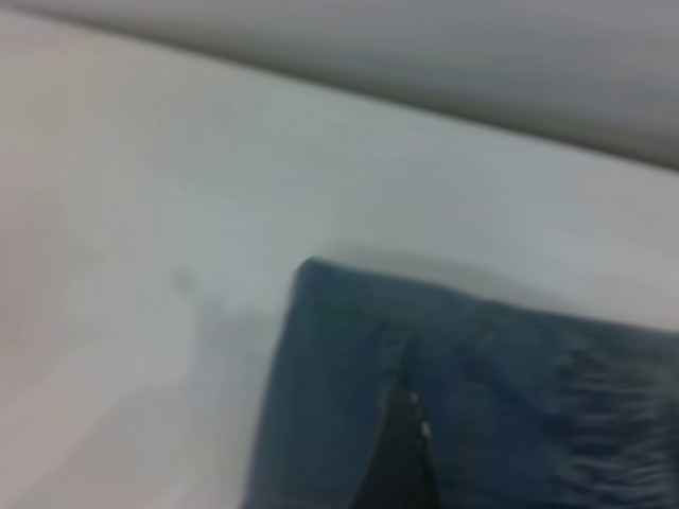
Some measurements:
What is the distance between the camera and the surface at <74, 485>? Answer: Its depth is about 44.0 cm.
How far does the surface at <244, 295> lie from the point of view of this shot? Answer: It's about 46.8 cm away.
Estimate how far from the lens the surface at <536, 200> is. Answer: 43.2 cm, roughly.
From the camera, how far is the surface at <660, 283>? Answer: Maybe 38.2 cm.
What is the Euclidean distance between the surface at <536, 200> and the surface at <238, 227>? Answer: Just about 22.1 cm.
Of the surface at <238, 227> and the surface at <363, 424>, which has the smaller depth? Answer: The surface at <363, 424>.
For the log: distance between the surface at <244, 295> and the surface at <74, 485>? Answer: Close to 17.0 cm.
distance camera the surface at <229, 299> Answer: 47.0 cm or so.
